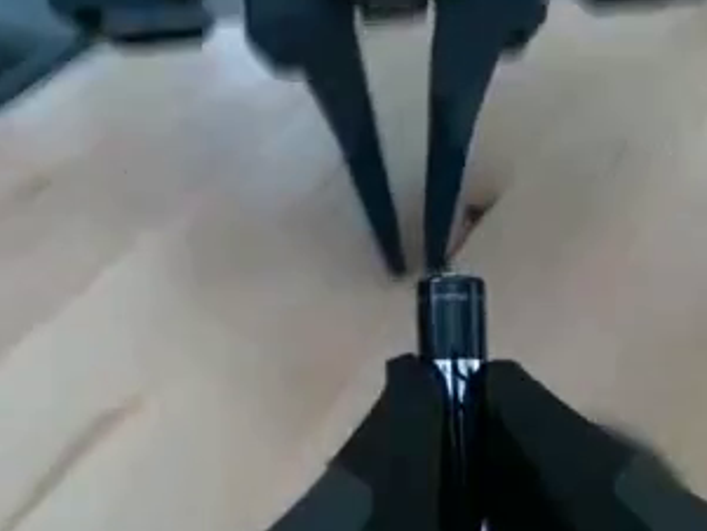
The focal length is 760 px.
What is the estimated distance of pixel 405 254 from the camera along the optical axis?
234mm

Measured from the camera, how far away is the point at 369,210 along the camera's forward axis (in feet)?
0.735

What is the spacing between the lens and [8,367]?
0.221 m

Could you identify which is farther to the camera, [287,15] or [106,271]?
[106,271]

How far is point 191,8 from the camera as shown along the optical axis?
8.17 inches

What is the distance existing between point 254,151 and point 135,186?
0.043 m

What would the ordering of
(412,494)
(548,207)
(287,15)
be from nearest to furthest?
(412,494)
(287,15)
(548,207)

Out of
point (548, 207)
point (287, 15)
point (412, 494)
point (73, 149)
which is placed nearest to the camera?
point (412, 494)

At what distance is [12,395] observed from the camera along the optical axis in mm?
215

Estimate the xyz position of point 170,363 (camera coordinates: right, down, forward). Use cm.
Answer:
(-5.1, 2.8, 21.7)

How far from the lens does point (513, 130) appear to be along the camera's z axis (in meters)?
0.269

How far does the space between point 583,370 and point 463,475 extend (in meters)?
0.123

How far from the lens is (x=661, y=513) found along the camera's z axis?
0.206 feet

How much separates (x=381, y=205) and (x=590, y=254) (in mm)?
66

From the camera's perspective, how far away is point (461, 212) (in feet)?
0.806

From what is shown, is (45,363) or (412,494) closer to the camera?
(412,494)

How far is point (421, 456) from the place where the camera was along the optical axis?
7.5 centimetres

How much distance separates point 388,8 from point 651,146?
108 mm

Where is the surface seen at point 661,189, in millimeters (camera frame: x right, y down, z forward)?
(101, -25, 244)

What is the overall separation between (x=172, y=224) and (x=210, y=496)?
9.9 cm

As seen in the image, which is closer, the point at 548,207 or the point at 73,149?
the point at 548,207

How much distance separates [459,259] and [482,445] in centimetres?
14.7

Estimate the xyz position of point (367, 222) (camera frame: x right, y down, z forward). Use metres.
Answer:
(0.005, -0.014, 0.246)
